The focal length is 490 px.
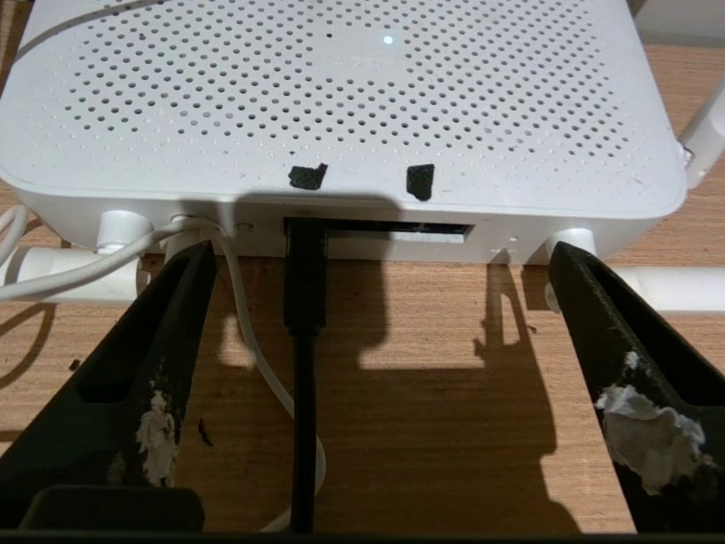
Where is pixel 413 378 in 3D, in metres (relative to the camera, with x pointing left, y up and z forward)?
(-0.015, -0.032, 0.148)

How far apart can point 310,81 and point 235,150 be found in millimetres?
32

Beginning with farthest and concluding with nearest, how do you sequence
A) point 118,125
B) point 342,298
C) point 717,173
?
point 717,173, point 342,298, point 118,125

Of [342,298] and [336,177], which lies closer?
[336,177]

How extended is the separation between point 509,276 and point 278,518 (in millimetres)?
103

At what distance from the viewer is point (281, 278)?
157mm

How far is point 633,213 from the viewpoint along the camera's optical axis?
139mm

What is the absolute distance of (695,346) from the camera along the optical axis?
16.4 cm

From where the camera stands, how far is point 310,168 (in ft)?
0.424

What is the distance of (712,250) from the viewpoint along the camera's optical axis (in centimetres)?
18.1

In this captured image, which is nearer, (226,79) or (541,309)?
(226,79)

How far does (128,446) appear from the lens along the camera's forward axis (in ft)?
0.224

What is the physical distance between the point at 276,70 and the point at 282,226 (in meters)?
0.047

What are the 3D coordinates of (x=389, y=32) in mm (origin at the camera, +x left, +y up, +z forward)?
(-8, 75, 154)

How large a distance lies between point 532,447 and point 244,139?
12.0 centimetres

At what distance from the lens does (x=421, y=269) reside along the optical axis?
163mm

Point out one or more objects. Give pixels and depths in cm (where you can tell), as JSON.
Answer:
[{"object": "thin white cord", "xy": [9, 291]}, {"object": "router", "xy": [342, 114], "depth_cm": 13.8}, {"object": "ethernet cable", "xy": [303, 301]}]

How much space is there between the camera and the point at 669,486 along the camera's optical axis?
8.0 centimetres
